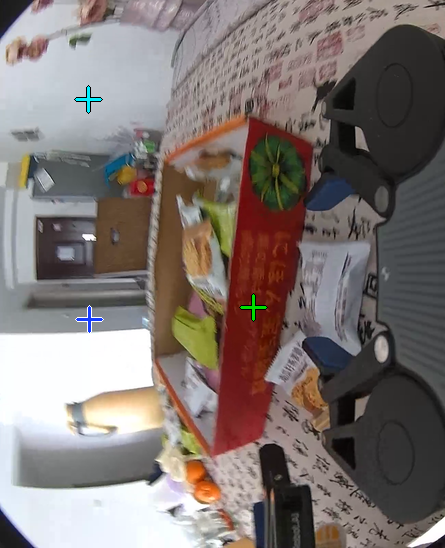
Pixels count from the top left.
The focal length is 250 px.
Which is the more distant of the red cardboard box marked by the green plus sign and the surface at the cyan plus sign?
surface at the cyan plus sign
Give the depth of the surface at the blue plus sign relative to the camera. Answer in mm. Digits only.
2655
